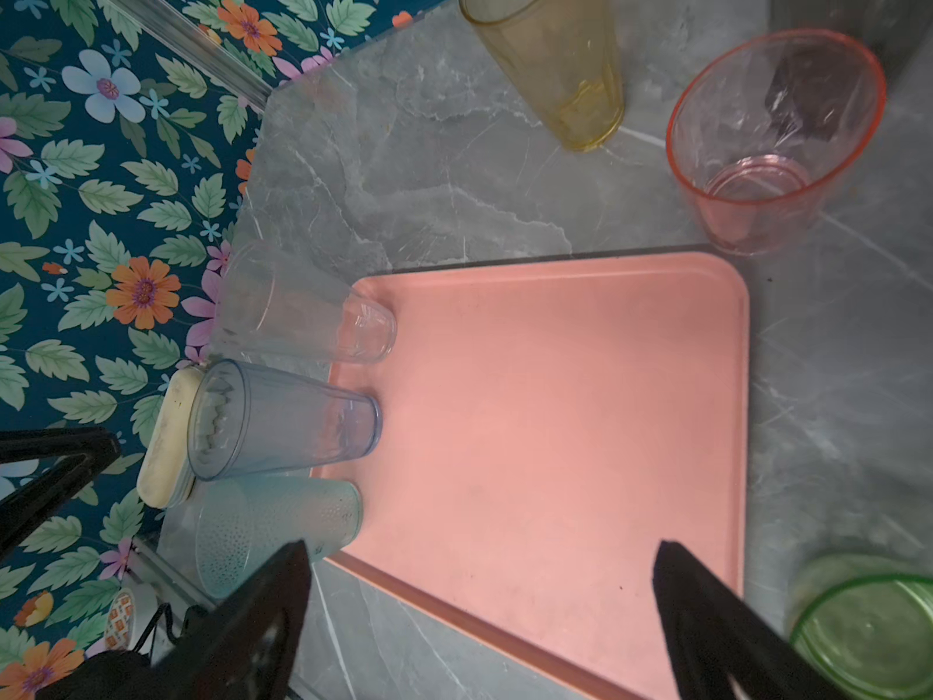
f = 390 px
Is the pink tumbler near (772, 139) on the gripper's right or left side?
Right.
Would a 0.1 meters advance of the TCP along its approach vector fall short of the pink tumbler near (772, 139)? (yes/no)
Yes.
